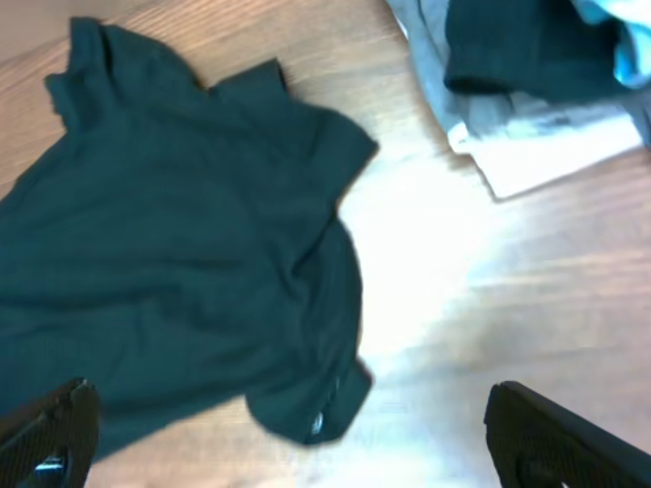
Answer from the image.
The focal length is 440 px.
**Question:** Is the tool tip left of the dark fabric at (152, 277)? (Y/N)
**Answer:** N

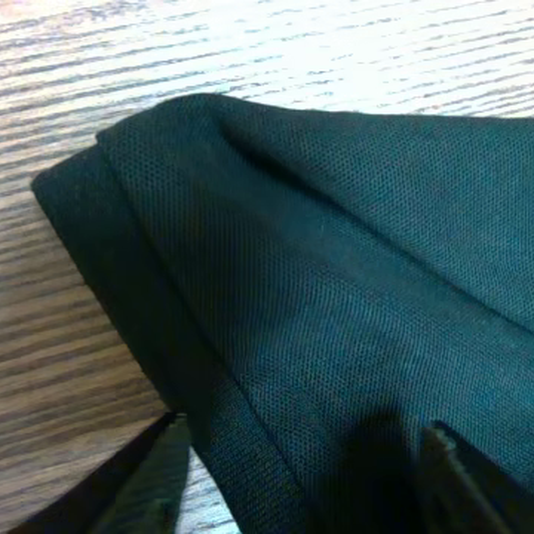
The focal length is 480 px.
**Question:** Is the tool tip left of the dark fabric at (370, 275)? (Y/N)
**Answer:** Y

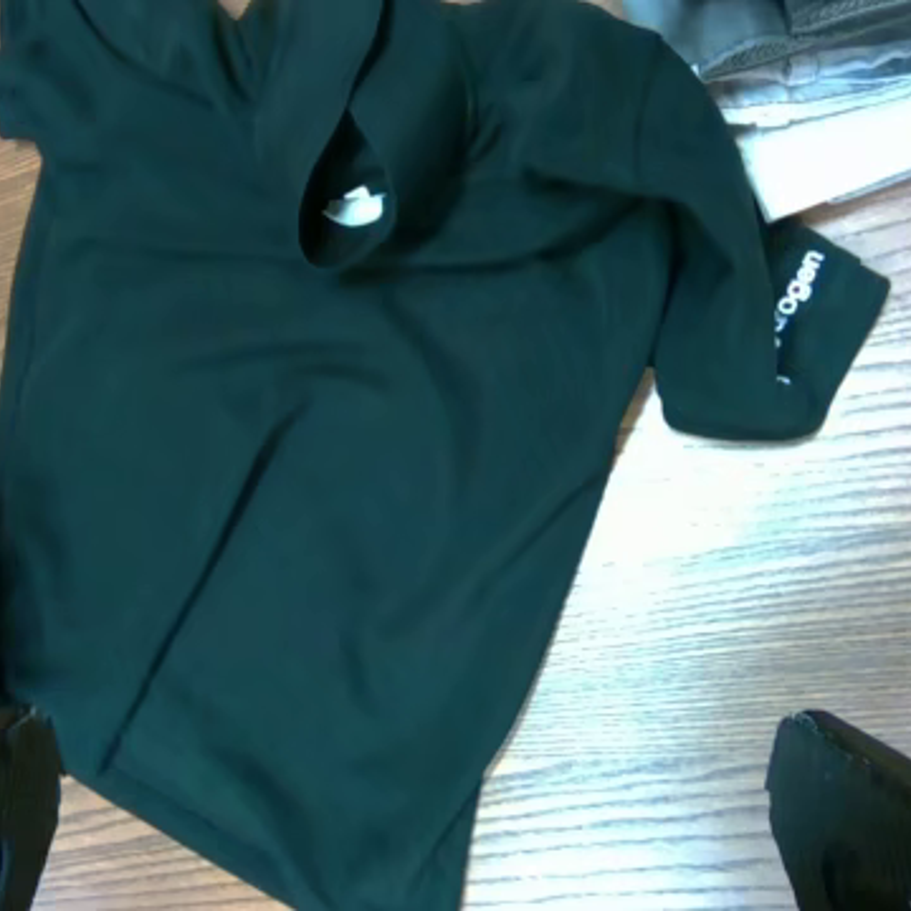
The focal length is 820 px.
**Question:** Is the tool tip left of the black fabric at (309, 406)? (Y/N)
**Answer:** N

